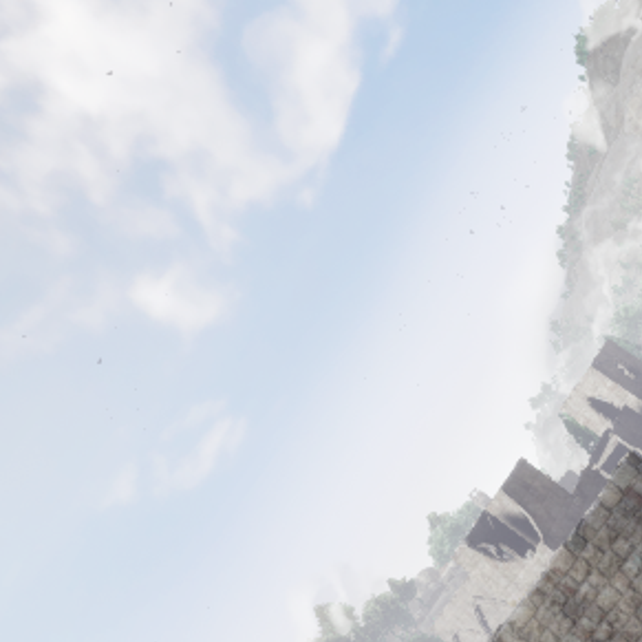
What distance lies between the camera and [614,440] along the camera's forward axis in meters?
57.0

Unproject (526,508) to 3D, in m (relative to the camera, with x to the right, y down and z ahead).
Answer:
(13.80, 12.31, 44.45)

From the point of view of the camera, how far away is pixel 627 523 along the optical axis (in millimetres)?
14136

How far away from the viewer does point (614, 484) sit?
1415cm

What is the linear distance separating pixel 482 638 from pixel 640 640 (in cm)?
4334

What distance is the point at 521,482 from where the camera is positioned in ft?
152

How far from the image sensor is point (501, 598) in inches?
1997

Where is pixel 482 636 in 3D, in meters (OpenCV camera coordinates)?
(12.91, 24.37, 53.06)

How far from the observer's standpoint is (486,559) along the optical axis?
149 ft

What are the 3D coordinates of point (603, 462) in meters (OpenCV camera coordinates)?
(24.71, 12.22, 57.11)

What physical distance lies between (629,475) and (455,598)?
43.5 m

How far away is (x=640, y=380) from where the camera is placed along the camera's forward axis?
6065cm

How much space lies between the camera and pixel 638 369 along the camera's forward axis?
203 ft

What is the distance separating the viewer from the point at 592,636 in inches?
588
